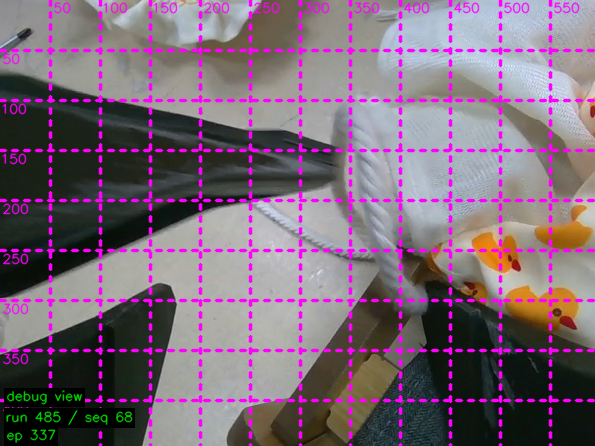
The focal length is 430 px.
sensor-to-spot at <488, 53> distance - 13.0 cm
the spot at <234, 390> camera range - 24.5 cm
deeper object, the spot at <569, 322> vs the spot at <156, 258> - the spot at <156, 258>
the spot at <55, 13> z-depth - 43.7 cm
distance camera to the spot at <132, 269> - 29.9 cm
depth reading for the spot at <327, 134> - 27.4 cm
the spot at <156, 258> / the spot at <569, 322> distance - 25.5 cm
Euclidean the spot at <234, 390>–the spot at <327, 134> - 16.7 cm
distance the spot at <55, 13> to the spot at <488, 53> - 46.5 cm
